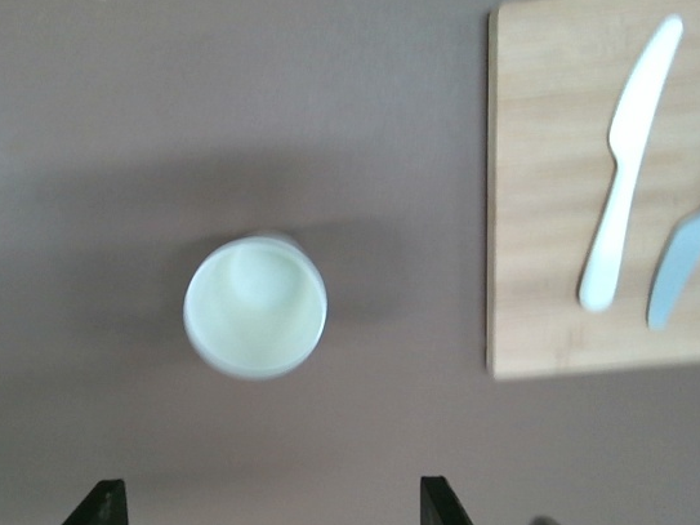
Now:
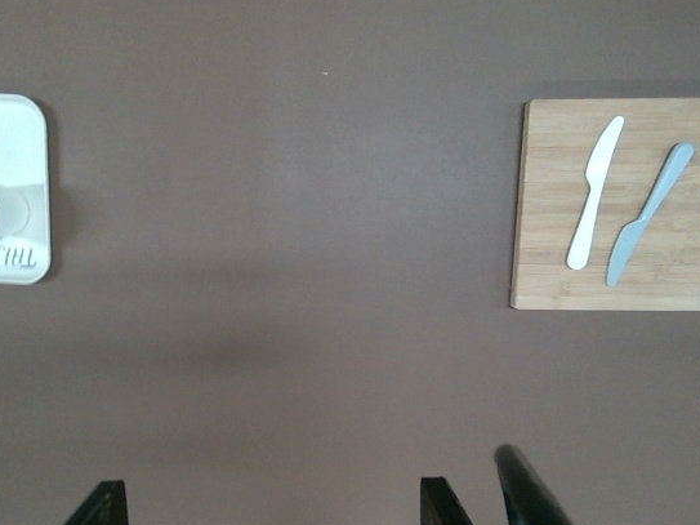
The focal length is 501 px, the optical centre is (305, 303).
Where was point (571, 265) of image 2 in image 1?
[587, 300]
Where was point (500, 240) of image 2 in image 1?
[462, 268]
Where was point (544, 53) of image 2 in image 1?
out of view
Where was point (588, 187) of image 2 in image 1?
[614, 163]
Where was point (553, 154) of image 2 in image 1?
[547, 108]
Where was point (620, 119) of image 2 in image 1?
[676, 24]
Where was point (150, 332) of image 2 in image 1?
out of view
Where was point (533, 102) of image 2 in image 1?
[503, 10]
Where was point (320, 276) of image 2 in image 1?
[166, 356]
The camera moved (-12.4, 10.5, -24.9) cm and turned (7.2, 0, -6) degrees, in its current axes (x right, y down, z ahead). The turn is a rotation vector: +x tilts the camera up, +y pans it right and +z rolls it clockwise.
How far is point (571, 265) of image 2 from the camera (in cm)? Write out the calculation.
Match in image 1: (587, 300)
Lens distortion: small
With the camera's turn undone = (587, 300) rotated by (-7.2, 0, 6) degrees = (586, 393)
Parallax in y = 393 - 265 = 128 px
Pixels from centre = 393 - 303 = 90 px
Depth = (focal length * move down - pixels from centre * move ahead) / parallax = (501 * 10.5 - 90 * (-24.9)) / 128 = (5260.5 - (-2241)) / 128 = 7501.5 / 128 = 58.6 cm
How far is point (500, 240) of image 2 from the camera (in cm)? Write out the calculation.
Match in image 1: (462, 268)
Lens distortion: small
With the camera's turn undone = (462, 268) rotated by (-7.2, 0, 6) degrees = (462, 348)
Parallax in y = 348 - 240 = 108 px
Pixels from centre = 348 - 303 = 45 px
Depth = (focal length * move down - pixels from centre * move ahead) / parallax = (501 * 10.5 - 45 * (-24.9)) / 108 = (5260.5 - (-1120.5)) / 108 = 6381 / 108 = 59.1 cm
